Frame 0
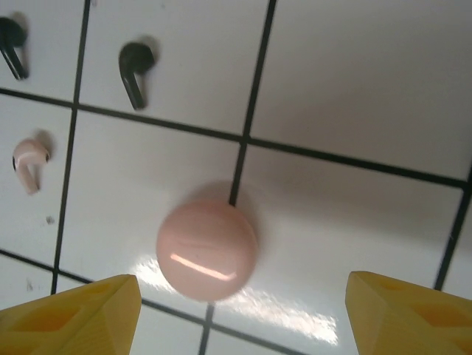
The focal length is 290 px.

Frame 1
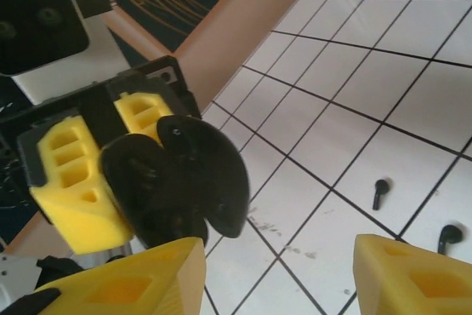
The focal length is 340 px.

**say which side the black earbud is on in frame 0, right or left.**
Left.

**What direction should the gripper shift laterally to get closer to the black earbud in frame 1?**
Right.

